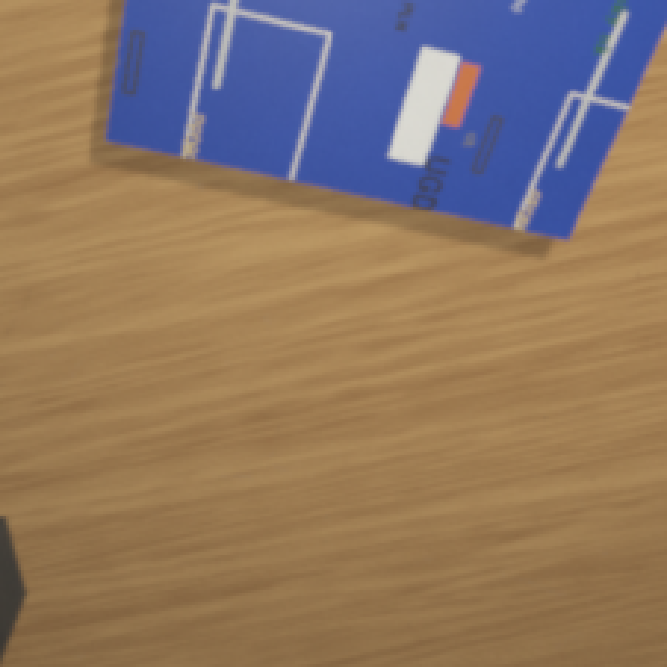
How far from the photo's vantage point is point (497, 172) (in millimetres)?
395

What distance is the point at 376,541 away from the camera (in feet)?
1.819

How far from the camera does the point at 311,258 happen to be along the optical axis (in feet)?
1.410

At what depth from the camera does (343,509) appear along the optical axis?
53.6cm

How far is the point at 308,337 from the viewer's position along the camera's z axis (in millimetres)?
459

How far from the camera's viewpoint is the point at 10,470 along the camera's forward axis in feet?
1.652

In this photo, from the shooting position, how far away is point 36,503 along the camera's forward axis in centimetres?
52.0
